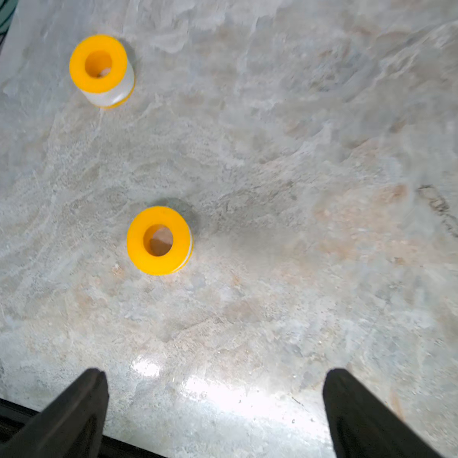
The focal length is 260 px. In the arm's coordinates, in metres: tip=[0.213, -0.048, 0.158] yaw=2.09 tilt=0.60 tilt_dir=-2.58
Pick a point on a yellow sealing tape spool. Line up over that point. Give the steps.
Yellow sealing tape spool: at (157, 216)
Spot straight below the gripper: (221, 309)
Error right in the picture ≈ -0.061 m
Error up in the picture ≈ 0.085 m
Picture right, in the arm's axes = (cos(yaw), sin(yaw)) = (cos(2.09), sin(2.09)) = (-0.496, 0.868)
Picture up, in the arm's axes = (-sin(yaw), cos(yaw)) = (-0.868, -0.496)
Move = error right * picture right + error up * picture up = -0.061 * (-0.496, 0.868) + 0.085 * (-0.868, -0.496) = (-0.044, -0.095) m
Target = tip + move = (0.213, -0.048) + (-0.044, -0.095) = (0.169, -0.143) m
Distance to move = sqrt((-0.044)^2 + (-0.095)^2) = 0.105 m
Lined up before the move (within 0.02 m)? 0.105 >= 0.02, so no
